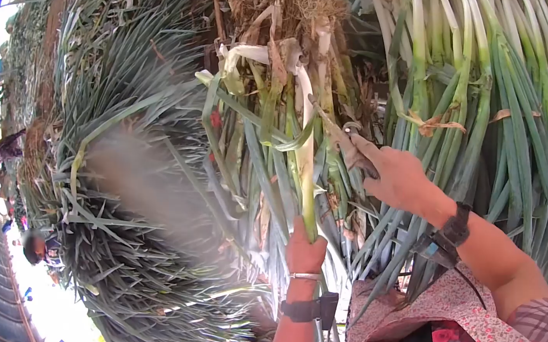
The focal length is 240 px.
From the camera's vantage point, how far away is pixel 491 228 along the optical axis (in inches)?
8.35

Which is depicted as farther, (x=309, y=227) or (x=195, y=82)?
(x=195, y=82)

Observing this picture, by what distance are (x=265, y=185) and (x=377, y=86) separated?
22.15 inches

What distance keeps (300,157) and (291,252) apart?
0.579 feet

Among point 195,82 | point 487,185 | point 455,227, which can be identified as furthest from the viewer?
point 195,82

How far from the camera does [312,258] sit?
0.378 m

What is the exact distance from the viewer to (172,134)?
842 mm

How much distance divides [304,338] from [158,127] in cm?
80.4

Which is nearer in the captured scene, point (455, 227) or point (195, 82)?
point (455, 227)

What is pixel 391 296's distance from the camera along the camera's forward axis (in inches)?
21.61

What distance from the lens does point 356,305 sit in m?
0.539

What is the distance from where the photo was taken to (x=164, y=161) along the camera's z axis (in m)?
0.785

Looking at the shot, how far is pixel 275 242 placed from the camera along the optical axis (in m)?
0.631

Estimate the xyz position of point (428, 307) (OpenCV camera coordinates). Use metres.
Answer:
(0.303, 0.275, 0.347)

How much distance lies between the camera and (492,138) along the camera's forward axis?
1.148ft

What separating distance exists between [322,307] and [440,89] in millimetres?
501

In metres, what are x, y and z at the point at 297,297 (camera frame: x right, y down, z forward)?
(0.033, 0.204, 0.350)

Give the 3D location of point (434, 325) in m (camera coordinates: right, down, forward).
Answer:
(0.200, 0.200, 0.208)

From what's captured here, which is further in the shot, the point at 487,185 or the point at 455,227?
the point at 487,185

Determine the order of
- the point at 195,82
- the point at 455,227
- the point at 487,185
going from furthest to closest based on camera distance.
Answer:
the point at 195,82, the point at 487,185, the point at 455,227

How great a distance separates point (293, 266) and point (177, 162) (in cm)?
58.0

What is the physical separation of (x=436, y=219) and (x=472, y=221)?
55 millimetres

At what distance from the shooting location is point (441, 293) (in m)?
0.379
